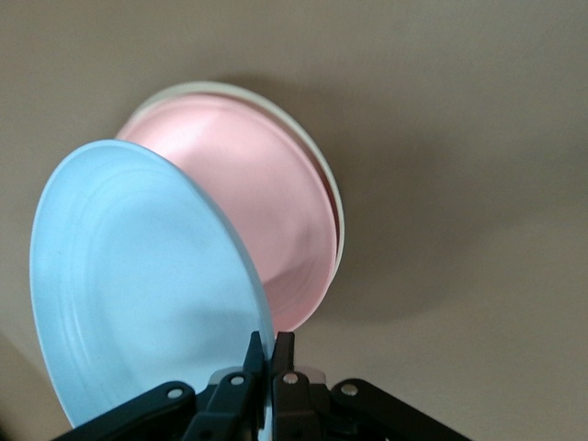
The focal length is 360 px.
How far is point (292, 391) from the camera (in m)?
0.110
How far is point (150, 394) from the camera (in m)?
0.109
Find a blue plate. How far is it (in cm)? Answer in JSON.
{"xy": [148, 291], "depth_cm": 21.5}
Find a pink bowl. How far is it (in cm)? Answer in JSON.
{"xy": [231, 140], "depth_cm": 25.3}
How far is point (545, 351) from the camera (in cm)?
26.1
